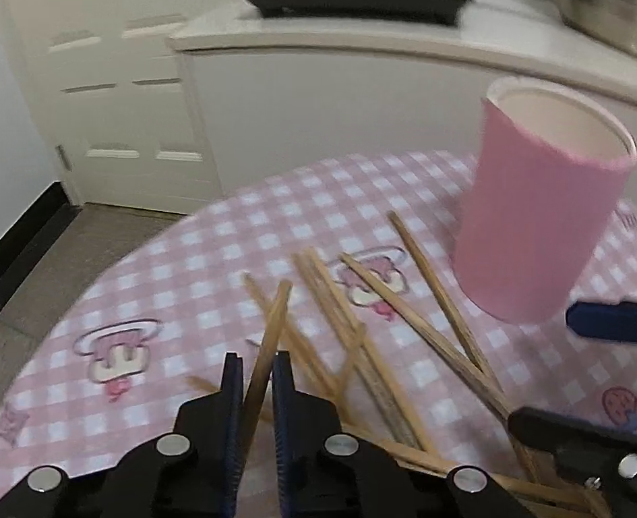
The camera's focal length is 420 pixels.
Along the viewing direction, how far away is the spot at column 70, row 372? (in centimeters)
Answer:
The camera is 20.0 cm from the spot at column 70, row 372.
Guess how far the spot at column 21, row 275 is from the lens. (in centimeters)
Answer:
That's 122.3 cm.
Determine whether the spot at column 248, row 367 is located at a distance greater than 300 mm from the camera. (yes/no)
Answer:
no
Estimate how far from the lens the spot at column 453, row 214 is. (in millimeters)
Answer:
Looks like 281 mm.
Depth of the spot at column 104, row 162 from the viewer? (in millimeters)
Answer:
That's 1312 mm.
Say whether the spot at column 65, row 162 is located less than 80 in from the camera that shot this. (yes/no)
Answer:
yes
